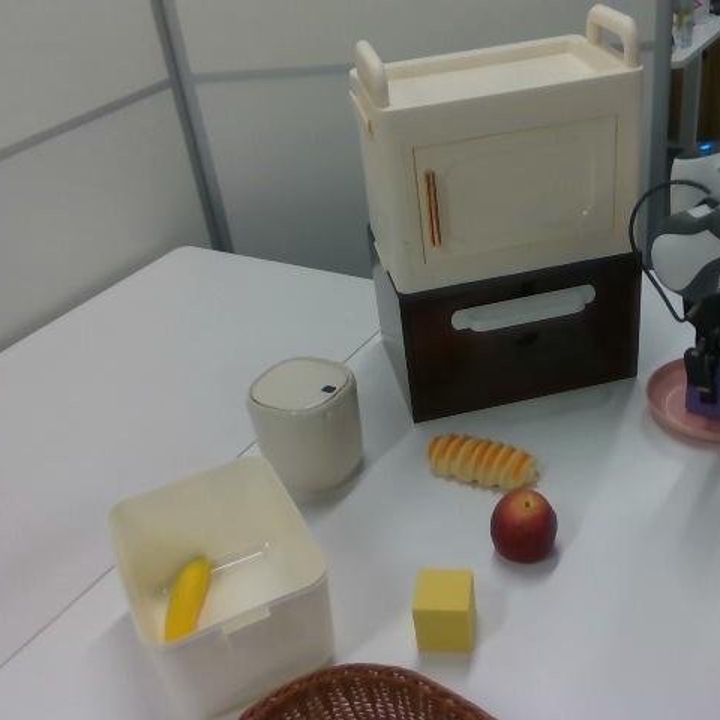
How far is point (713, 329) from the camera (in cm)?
118.1
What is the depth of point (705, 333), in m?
1.189
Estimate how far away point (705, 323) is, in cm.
118.0
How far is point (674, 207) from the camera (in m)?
1.119
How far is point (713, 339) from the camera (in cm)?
119.6
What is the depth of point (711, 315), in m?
1.171
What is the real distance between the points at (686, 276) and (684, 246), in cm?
3.5
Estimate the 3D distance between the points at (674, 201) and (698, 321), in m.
0.167
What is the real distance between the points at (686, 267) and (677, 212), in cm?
14.4
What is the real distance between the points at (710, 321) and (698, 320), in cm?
1.6
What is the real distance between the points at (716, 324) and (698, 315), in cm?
2.5
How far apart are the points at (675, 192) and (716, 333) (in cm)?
20.8
